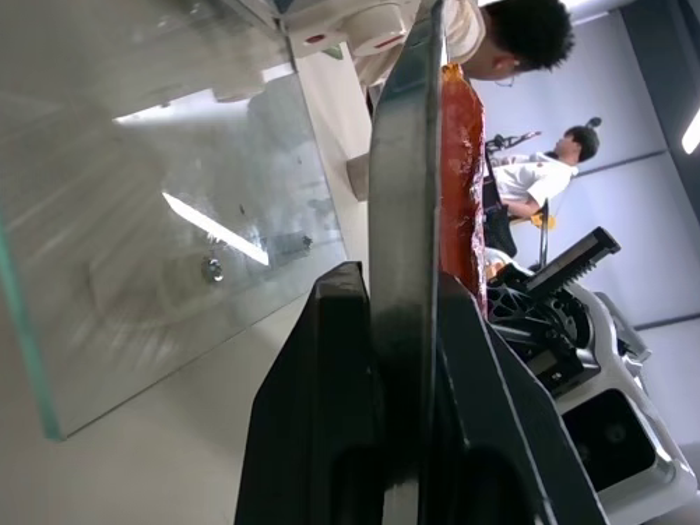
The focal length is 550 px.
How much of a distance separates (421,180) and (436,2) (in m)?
0.031

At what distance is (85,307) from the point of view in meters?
0.125

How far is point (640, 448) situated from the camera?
7.69 inches

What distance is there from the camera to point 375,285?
66mm

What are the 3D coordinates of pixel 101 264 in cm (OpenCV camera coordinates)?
(-6.2, 0.1, 13.5)

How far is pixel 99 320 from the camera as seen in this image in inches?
5.05

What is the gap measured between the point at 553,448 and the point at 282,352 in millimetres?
34

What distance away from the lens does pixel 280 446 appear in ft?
0.199

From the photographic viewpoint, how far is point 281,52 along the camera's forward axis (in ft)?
0.993

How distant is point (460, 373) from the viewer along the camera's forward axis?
0.065 meters

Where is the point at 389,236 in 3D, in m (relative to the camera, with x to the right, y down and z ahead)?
(0.004, -0.003, 0.064)

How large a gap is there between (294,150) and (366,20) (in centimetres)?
10.6

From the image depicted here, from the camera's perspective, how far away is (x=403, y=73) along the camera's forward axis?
0.068 metres

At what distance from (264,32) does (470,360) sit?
263mm

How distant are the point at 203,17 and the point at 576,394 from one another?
21.2 cm

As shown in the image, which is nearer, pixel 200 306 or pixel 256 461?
pixel 256 461

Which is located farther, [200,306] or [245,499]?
[200,306]

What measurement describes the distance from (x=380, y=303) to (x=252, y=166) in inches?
7.17

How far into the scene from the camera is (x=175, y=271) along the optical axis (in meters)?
0.166

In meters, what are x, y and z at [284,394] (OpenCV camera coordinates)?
(-0.008, 0.015, 0.065)

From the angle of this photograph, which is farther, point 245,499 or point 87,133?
point 87,133
